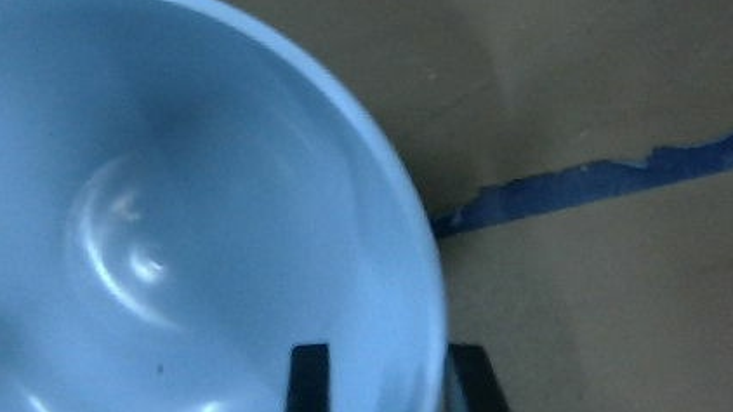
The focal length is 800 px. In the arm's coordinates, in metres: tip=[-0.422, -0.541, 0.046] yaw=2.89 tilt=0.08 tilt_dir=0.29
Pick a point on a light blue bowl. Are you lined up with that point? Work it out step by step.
Light blue bowl: at (73, 206)
Going straight down, the gripper lands at: (396, 385)
Gap right in the picture ≈ -0.078 m
Gap up in the picture ≈ 0.026 m
Picture right, in the arm's axes = (cos(yaw), sin(yaw)) = (cos(2.89), sin(2.89)) = (-0.969, 0.249)
Picture up, in the arm's axes = (-sin(yaw), cos(yaw)) = (-0.249, -0.969)
Move = gap right · picture right + gap up · picture up = -0.078 · (-0.969, 0.249) + 0.026 · (-0.249, -0.969) = (0.069, -0.045) m
Target = tip + move = (-0.422, -0.541) + (0.069, -0.045) = (-0.353, -0.586) m
Distance to move = √(0.069² + (-0.045)²) = 0.082 m
Lined up (within 0.02 m)? 0.082 ≥ 0.02, so no
